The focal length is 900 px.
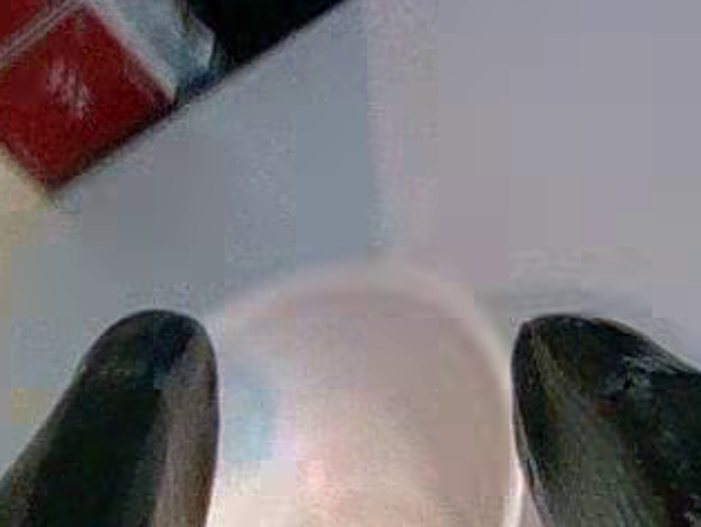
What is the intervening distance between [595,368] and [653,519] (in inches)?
0.73

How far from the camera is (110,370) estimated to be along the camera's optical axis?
3.17 inches

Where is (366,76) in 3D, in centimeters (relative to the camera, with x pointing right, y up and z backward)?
(0.8, 10.3, -50.1)

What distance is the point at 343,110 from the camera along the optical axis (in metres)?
0.487

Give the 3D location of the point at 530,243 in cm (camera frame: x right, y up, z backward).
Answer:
(6.2, 0.7, -31.6)

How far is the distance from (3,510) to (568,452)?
5.1cm

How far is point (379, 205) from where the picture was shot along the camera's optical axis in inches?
15.60

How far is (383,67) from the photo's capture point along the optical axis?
1.620ft

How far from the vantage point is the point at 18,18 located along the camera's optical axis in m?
0.677

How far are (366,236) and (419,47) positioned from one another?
14.7cm

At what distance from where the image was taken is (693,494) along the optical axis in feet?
0.216

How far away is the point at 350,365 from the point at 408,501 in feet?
0.143

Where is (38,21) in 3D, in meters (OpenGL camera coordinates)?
(-0.238, 0.185, -0.679)

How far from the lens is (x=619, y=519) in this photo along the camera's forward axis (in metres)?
0.073

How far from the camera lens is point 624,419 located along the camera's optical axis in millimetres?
75

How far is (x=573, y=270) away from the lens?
0.964ft
